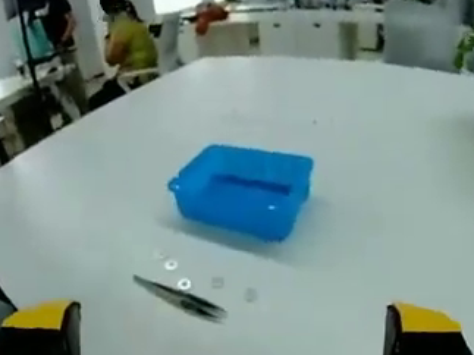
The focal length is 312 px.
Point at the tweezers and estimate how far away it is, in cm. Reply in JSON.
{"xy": [179, 295], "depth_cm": 29.5}
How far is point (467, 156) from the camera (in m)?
0.430
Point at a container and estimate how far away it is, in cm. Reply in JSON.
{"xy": [244, 191], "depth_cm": 39.0}
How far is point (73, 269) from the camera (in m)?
0.332
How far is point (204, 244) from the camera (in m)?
0.356
